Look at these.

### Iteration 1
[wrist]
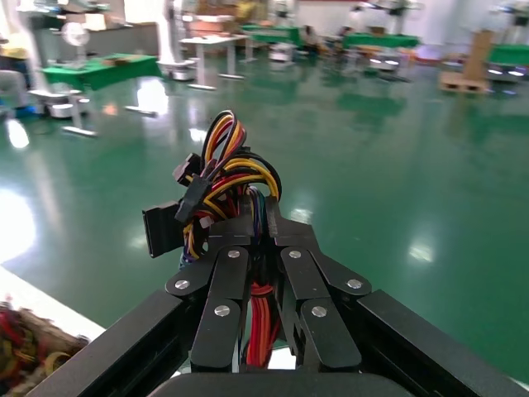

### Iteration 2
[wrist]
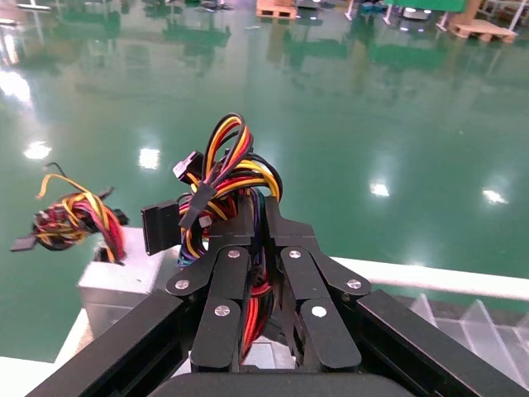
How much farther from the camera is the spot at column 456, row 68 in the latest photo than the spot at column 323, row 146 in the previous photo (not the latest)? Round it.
0.8 meters


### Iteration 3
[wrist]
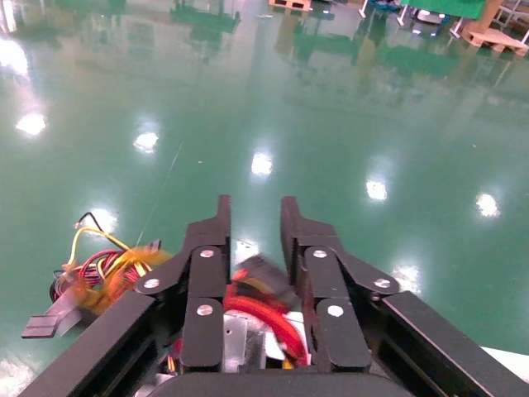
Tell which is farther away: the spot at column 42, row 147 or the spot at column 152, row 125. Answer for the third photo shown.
the spot at column 152, row 125

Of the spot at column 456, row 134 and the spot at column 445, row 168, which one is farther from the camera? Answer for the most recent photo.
the spot at column 456, row 134

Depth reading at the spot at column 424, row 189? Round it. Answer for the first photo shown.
around 2.8 meters

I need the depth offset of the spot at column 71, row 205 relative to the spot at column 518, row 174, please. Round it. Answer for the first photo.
around -0.5 meters

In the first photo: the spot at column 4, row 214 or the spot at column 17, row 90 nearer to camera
the spot at column 4, row 214

